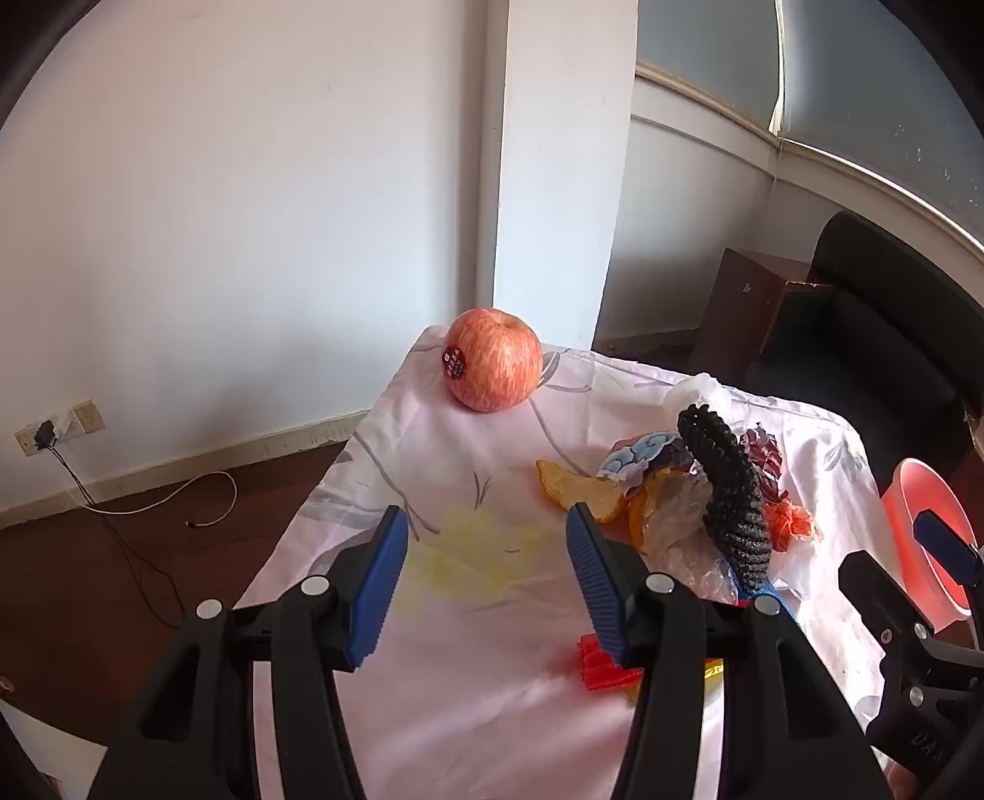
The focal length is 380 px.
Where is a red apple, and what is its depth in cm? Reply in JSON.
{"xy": [493, 357], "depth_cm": 27.1}
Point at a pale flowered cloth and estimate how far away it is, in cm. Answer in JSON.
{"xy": [469, 701], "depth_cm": 14.8}
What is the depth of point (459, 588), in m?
0.197
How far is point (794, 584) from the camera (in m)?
0.163
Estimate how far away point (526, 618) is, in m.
0.185
